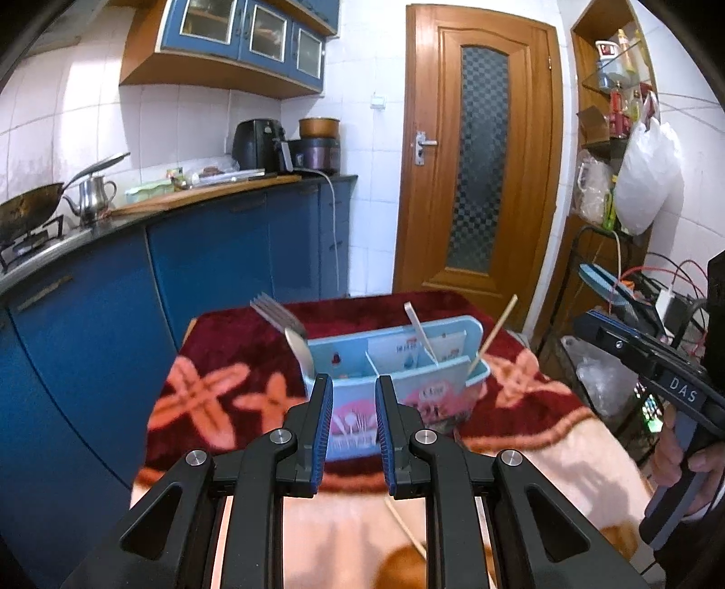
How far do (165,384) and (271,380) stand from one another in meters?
0.157

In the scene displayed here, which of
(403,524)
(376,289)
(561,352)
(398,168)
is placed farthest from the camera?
(376,289)

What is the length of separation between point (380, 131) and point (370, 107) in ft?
0.535

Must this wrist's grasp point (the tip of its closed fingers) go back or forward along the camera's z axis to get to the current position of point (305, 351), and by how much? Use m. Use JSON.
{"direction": "forward", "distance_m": 0.078}

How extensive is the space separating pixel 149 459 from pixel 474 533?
0.336m

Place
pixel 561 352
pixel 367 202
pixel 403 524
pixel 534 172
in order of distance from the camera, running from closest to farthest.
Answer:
pixel 403 524 < pixel 561 352 < pixel 534 172 < pixel 367 202

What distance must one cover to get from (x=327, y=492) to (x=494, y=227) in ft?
4.821

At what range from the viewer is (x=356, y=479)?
23.5cm

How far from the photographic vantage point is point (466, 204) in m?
1.305

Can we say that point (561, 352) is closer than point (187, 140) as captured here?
Yes

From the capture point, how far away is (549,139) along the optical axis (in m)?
0.982

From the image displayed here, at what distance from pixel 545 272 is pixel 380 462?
151.8 centimetres

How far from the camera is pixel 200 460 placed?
6.2 centimetres

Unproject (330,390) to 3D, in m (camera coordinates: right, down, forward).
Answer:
(-0.011, 0.034, 0.114)

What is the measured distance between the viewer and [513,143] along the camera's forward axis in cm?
107.0

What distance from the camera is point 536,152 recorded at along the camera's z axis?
1.046m

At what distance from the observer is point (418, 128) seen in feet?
3.818

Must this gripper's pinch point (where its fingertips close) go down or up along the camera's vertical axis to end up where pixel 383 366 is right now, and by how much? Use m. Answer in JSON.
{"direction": "down", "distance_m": 0.024}

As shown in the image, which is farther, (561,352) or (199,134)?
(199,134)

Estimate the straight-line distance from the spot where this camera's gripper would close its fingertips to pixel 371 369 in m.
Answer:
0.146

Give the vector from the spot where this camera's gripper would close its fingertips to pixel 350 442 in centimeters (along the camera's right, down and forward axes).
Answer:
(-0.6, 9.2, 11.7)

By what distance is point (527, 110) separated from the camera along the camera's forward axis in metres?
0.950

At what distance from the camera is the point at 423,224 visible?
4.610 feet

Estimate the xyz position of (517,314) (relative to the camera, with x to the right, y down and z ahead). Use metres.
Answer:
(0.964, 0.024, 1.479)

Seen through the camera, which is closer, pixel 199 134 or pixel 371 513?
pixel 371 513

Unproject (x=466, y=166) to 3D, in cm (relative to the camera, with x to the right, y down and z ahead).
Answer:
(55.5, -72.8, 120.8)

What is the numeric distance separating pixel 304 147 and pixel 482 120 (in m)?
0.926
